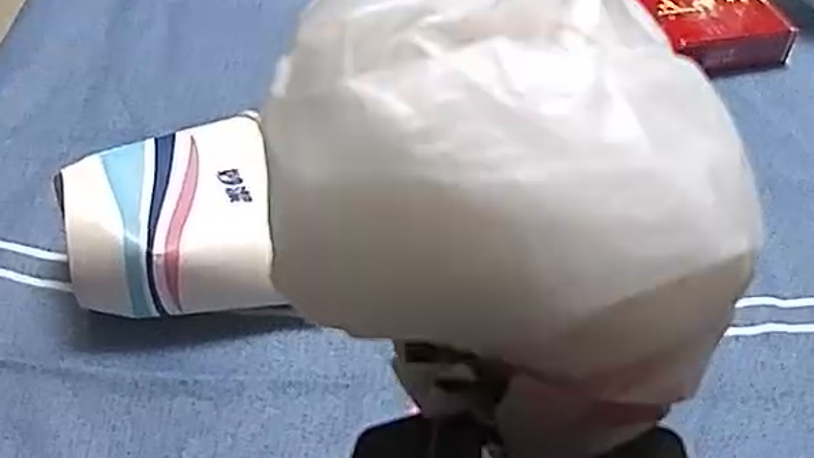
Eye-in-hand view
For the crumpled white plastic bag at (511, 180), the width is 0.05 m.
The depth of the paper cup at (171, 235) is 0.25 m.
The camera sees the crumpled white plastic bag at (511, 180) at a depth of 0.07 m.
